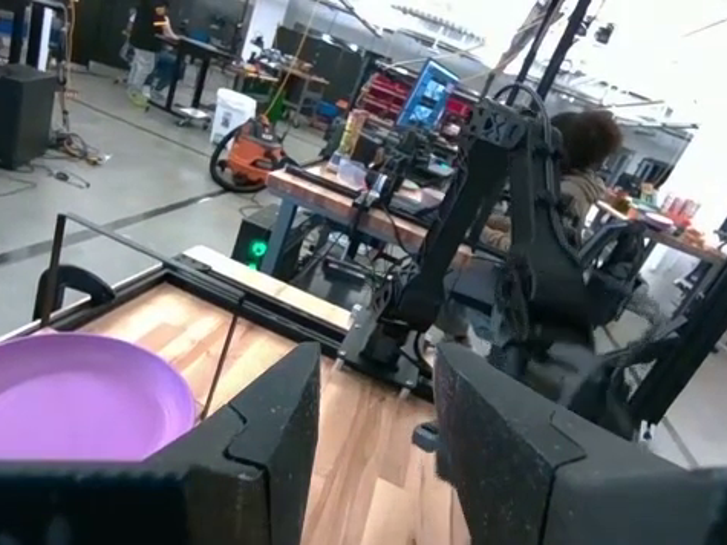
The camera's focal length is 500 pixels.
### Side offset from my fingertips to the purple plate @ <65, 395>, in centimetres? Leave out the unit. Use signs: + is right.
-26.5

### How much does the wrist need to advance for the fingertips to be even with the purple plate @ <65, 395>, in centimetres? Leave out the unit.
29.6

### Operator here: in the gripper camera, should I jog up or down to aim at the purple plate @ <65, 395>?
down

